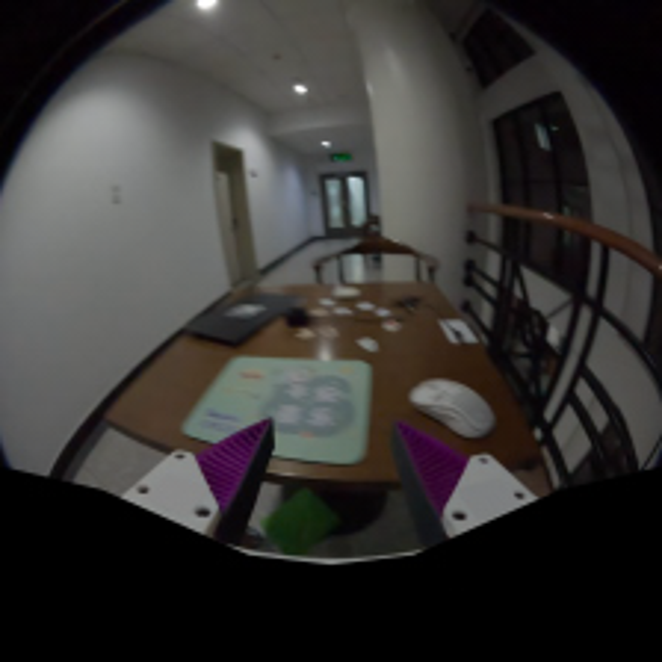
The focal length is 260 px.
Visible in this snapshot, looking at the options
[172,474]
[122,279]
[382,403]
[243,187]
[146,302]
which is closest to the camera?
[172,474]

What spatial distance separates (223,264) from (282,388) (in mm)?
3104

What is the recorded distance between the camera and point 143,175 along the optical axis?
1.459 meters

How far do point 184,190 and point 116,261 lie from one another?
1.144 m

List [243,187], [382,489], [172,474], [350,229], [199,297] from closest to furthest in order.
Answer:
[172,474]
[382,489]
[199,297]
[243,187]
[350,229]

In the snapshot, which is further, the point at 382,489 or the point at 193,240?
the point at 193,240

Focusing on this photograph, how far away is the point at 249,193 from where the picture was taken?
3.475 m

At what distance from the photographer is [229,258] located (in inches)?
137.37

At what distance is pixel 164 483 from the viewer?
0.071 m

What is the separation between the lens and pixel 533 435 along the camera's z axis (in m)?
0.241

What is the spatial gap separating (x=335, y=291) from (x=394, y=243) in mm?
836

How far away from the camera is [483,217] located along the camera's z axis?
1.435 m

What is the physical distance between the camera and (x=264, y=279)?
3.940 m

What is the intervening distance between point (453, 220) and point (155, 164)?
2.549 m

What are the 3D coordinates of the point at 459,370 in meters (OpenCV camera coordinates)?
(0.220, 0.070, 0.403)

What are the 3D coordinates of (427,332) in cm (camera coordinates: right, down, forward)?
(20.6, 0.5, 53.2)

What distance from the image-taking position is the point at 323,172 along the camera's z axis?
6069 mm

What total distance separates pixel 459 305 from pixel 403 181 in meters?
0.949

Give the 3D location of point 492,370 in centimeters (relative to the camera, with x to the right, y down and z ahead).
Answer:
(28.1, 7.1, 38.6)

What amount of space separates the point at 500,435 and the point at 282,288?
0.790 m

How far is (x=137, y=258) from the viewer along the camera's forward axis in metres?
1.670

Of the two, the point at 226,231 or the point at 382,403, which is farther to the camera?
the point at 226,231

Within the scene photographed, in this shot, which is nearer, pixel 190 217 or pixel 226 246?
pixel 190 217
